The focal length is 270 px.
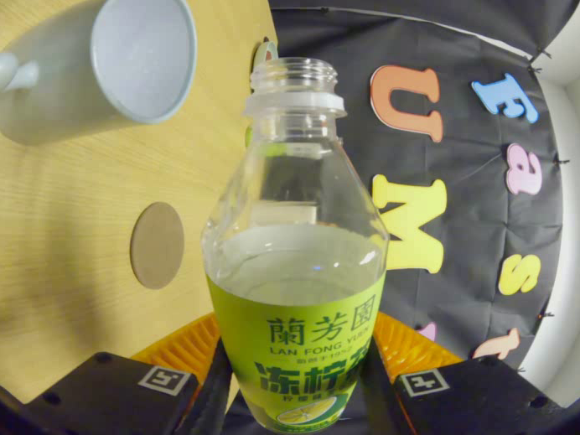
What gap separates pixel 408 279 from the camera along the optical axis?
0.806 metres

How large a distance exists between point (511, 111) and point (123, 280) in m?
1.391

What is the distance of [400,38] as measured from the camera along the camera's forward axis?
0.764 metres

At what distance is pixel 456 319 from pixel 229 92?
1.104 m

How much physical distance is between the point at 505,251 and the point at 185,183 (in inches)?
43.49

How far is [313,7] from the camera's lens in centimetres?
74.6

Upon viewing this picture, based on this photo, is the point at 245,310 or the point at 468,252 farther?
the point at 468,252

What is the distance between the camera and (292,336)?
81mm

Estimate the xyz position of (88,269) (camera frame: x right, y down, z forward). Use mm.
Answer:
(-181, 57, 187)

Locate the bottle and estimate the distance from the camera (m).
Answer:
(295, 261), 0.081 m

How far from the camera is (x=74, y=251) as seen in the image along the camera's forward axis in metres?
0.169

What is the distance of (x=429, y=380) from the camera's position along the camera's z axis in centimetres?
6.8

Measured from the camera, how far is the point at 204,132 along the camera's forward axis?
16.99 inches

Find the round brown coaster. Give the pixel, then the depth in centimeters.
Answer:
[156,245], 31.3 centimeters

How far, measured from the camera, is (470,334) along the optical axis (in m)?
0.797

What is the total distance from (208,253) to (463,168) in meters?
0.975

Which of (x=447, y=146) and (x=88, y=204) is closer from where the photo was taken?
(x=88, y=204)

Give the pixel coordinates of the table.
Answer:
[33,228]

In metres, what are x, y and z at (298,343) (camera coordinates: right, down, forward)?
(0.003, 0.049, 0.082)

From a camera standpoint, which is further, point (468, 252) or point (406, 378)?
point (468, 252)

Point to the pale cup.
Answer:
(109, 64)
